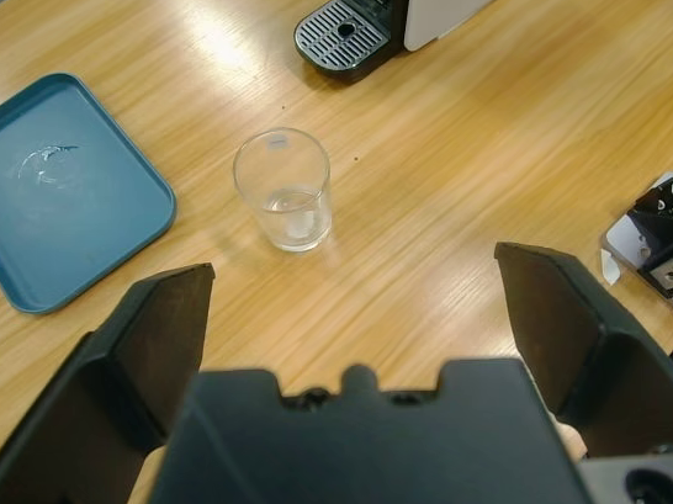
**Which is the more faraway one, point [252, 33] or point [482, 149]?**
Point [252, 33].

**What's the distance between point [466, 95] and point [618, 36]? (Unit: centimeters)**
20.5 centimeters.

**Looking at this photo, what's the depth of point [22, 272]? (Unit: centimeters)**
34.8 centimeters.

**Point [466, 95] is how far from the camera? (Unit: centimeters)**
40.4 centimeters.

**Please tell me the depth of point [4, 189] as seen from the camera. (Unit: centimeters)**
38.1 centimeters.

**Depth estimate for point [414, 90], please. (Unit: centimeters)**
40.8 centimeters.

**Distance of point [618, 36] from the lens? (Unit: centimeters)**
42.9 centimeters.

